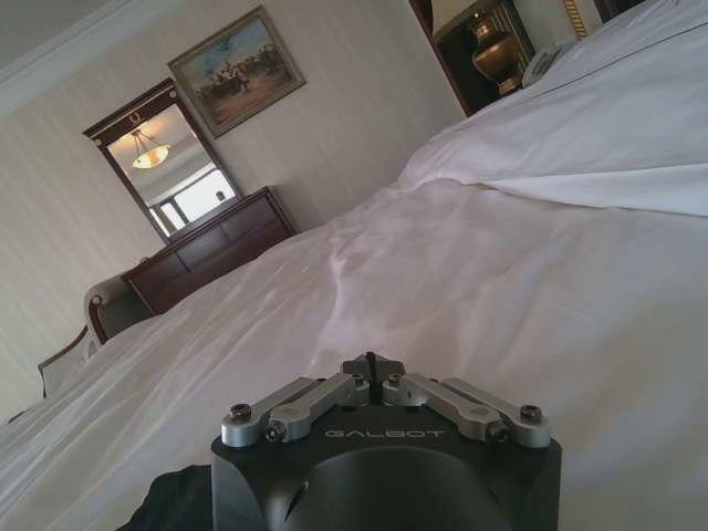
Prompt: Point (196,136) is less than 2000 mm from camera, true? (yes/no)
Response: No.

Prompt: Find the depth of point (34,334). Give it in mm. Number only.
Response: 3321

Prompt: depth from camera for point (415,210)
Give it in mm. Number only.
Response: 631

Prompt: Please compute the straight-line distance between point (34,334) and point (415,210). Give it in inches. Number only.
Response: 147.2

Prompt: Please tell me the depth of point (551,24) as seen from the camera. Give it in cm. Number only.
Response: 188.8

